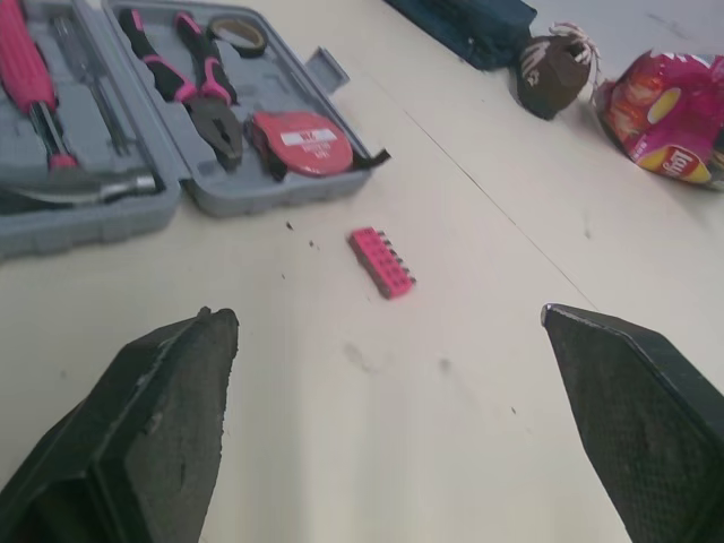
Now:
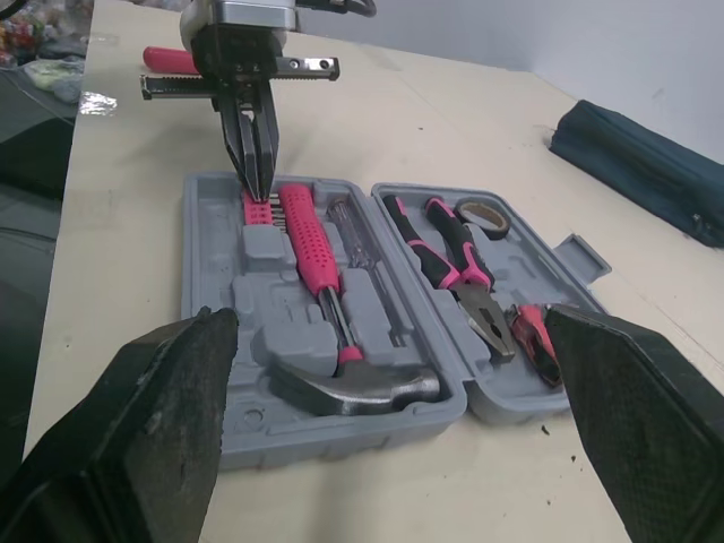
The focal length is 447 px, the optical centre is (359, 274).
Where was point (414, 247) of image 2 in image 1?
[149, 63]
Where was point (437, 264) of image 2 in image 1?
[171, 78]
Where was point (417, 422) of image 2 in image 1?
[125, 212]
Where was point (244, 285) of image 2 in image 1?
out of view
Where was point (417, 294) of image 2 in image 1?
[143, 107]
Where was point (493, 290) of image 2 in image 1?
[237, 103]
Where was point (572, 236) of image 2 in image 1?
[319, 50]
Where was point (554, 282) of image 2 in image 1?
[304, 96]
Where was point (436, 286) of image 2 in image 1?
[168, 100]
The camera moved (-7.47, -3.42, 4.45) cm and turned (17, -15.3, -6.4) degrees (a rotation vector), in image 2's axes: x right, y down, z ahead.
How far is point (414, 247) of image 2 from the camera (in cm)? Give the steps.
In image 1: (149, 63)
Lens distortion: small
With the camera's turn undone = (149, 63) rotated by (-17, 15.3, 6.4) degrees = (307, 206)
Shift in x = 307 − 414 = -107 px
Pixels from centre = 307 − 359 = -52 px
Depth = (focal length × move right − pixels from centre × move ahead) / shift = (447 × (-7.47) − (-52) × 4.45) / (-107) = (-3339.09 − (-231.4)) / (-107) = -3107.69 / (-107) = 29.0 cm
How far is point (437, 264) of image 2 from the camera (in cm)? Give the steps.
In image 1: (171, 78)
Lens distortion: small
With the camera's turn undone = (171, 78) rotated by (-17, 15.3, 6.4) degrees = (322, 219)
Shift in x = 322 − 437 = -115 px
Pixels from centre = 322 − 359 = -37 px
Depth = (focal length × move right − pixels from centre × move ahead) / shift = (447 × (-7.47) − (-37) × 4.45) / (-115) = (-3339.09 − (-164.65)) / (-115) = -3174.44 / (-115) = 27.6 cm
